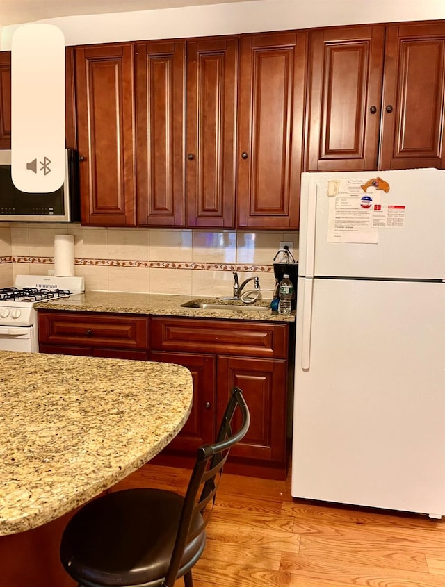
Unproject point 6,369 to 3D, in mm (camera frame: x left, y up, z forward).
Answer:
(661, -234, 1339)

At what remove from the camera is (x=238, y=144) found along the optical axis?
2.47m

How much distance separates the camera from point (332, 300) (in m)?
2.04

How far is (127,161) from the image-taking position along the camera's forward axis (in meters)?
2.62

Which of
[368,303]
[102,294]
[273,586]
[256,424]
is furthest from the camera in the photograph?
[102,294]

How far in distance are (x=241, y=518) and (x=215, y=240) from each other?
64.6 inches

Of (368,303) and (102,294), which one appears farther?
(102,294)

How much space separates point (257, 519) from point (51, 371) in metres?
1.32

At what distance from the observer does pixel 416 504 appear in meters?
2.06

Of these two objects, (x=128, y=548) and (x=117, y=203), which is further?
(x=117, y=203)

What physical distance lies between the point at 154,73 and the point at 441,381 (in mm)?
2238

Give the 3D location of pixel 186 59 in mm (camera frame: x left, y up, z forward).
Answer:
(202, 1322, 2469)

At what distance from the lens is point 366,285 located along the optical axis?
200 centimetres

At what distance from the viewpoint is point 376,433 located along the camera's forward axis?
206cm

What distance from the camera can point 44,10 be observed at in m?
2.79

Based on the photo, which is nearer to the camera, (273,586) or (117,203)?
(273,586)

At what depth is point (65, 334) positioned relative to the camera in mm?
2559

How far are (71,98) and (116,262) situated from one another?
106 centimetres

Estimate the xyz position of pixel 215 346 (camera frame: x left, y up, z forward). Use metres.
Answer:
(0.04, -0.29, 2.38)

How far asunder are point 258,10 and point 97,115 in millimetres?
1142

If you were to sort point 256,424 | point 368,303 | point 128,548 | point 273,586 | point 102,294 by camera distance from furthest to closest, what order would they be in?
point 102,294
point 256,424
point 368,303
point 273,586
point 128,548

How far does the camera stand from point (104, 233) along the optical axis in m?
3.05

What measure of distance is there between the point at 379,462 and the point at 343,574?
1.74ft
